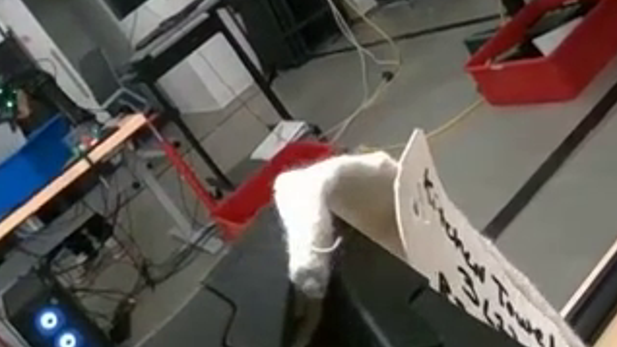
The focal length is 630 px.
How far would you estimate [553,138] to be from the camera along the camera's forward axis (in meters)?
2.433

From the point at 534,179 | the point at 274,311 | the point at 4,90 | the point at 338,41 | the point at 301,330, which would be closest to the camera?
the point at 274,311

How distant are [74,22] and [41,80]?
3.283ft

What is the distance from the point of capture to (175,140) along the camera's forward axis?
365.5cm

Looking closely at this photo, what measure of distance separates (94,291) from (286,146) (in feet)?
4.339

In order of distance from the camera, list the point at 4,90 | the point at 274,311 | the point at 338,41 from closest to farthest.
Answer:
the point at 274,311, the point at 4,90, the point at 338,41

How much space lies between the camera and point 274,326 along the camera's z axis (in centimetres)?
6.6

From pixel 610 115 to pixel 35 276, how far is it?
2.382 m

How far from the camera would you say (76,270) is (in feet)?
11.375

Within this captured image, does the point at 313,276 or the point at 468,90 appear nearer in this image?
the point at 313,276

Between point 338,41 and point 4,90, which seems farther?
point 338,41

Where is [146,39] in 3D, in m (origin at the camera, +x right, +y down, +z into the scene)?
(-0.912, -0.749, 3.394)

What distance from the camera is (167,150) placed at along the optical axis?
126.52 inches

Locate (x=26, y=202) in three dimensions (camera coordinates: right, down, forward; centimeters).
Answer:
(-132.8, 14.1, 281.5)

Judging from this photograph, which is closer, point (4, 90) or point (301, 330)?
point (301, 330)

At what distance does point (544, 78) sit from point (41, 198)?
221.1 cm

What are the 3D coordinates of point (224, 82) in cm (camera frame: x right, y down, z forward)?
(-65.6, -69.8, 473.1)

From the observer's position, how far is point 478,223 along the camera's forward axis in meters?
2.249

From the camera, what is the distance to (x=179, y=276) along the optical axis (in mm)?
3075

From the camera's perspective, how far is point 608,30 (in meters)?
2.675

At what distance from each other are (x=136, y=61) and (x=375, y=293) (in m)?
3.394

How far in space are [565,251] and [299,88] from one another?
3.314 m

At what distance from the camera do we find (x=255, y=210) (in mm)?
2977
